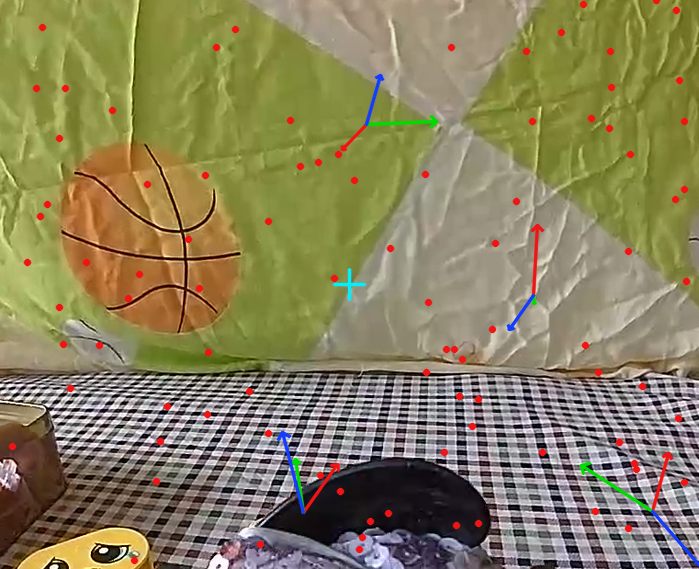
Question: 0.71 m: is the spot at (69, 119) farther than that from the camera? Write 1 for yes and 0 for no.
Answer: 0

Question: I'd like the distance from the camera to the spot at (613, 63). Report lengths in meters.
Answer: It's about 0.41 m away.

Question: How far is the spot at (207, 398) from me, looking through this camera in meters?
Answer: About 0.43 m.

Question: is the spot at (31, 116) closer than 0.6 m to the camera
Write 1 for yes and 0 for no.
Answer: 1

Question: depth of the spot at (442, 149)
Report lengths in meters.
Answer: About 0.42 m from the camera.

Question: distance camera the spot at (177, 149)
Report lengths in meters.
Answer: The camera is 0.42 m from the spot at (177, 149).

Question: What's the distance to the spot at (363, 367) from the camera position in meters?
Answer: Its depth is about 0.47 m.

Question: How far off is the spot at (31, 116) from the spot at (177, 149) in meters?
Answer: Close to 0.14 m.

